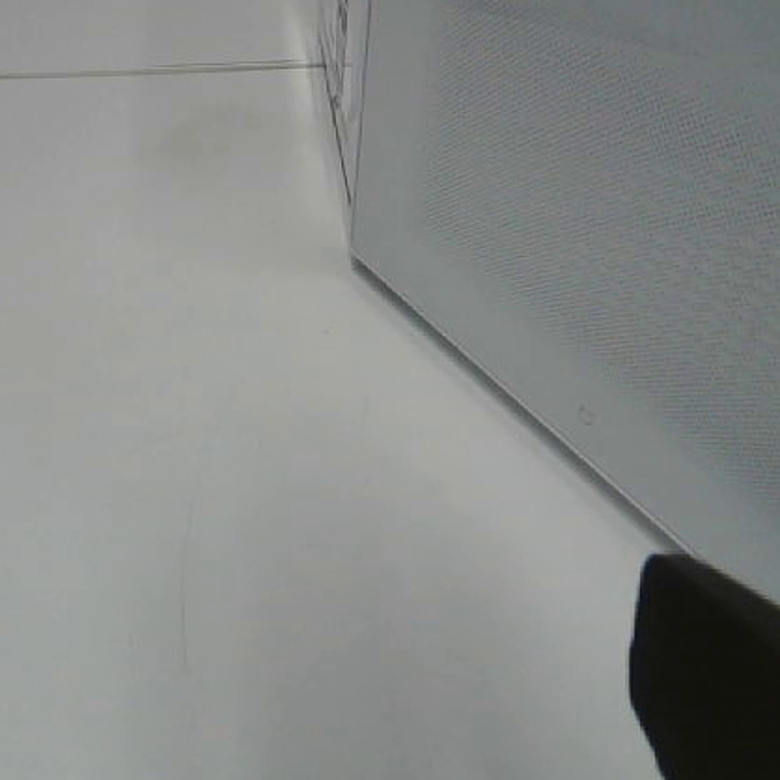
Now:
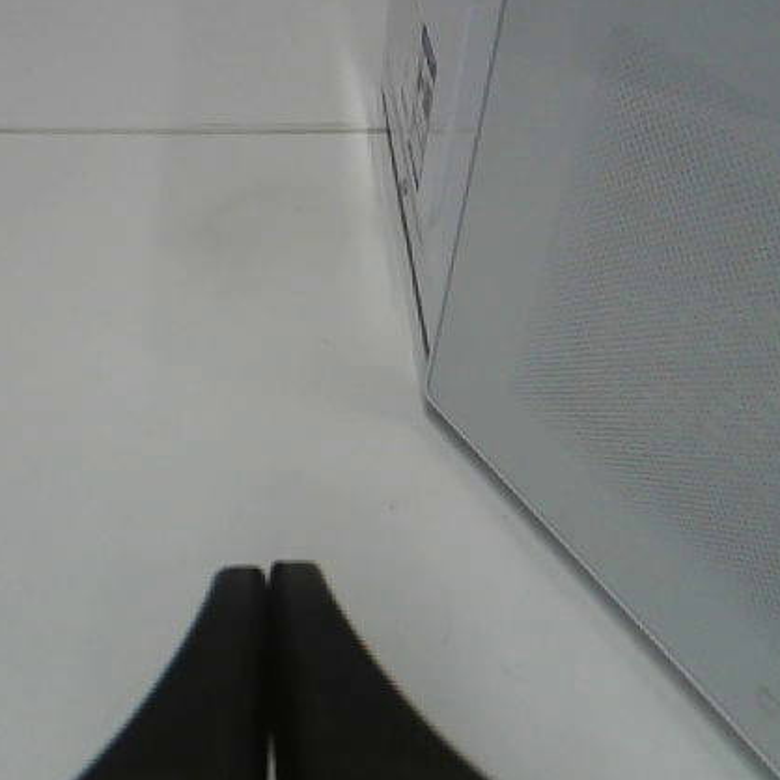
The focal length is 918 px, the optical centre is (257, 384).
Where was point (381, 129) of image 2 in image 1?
[318, 65]
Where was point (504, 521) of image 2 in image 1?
[412, 337]
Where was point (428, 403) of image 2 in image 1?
[353, 259]
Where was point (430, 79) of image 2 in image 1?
[345, 5]
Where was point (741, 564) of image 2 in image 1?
[561, 316]
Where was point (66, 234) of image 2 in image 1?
[58, 153]
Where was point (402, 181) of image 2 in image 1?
[333, 99]
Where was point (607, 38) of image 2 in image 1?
out of view
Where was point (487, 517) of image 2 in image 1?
[399, 336]
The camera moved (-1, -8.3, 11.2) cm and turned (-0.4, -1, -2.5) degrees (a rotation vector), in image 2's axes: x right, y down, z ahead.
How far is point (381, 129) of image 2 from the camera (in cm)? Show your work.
Match in image 1: (318, 65)
Lens distortion: small
With the camera's turn undone = (318, 65) rotated by (0.4, 1, 2.5) degrees = (348, 61)
Disparity in y = 61 - 129 = -68 px
Pixels from centre = 61 - 384 = -323 px
Depth = (focal length * move down - pixels from centre * move ahead) / disparity = (918 * (-8.3) - (-323) * 11.2) / (-68) = (-7619.4 - (-3617.6)) / (-68) = -4001.8 / (-68) = 58.9 cm
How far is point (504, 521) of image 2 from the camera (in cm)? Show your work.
Match in image 1: (412, 337)
Lens distortion: small
With the camera's turn undone = (412, 337) rotated by (0.4, 1, 2.5) degrees = (431, 338)
Disparity in y = 338 - 521 = -183 px
Pixels from centre = 338 - 384 = -46 px
Depth = (focal length * move down - pixels from centre * move ahead) / disparity = (918 * (-8.3) - (-46) * 11.2) / (-183) = (-7619.4 - (-515.2)) / (-183) = -7104.2 / (-183) = 38.8 cm
